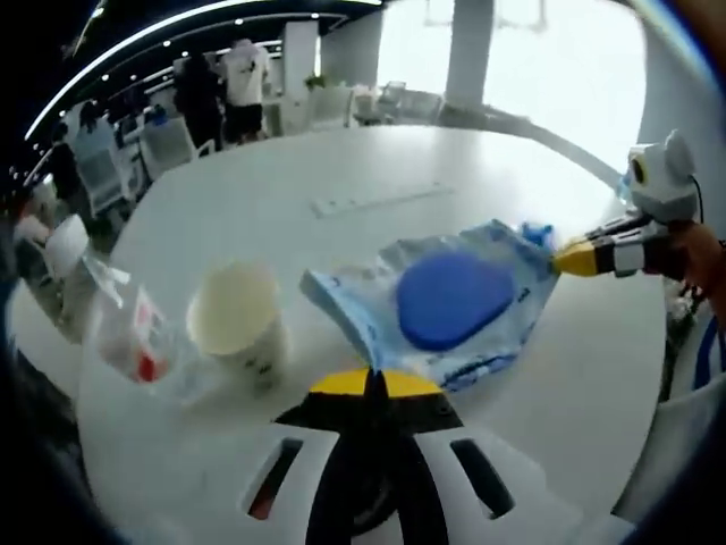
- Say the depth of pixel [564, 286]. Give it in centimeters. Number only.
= 27.4
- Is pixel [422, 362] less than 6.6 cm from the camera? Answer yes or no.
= no
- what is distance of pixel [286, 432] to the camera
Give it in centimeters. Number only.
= 5.8
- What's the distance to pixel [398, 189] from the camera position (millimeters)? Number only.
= 436
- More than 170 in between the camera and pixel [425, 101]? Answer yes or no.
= no
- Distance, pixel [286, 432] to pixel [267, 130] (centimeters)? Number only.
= 283.6
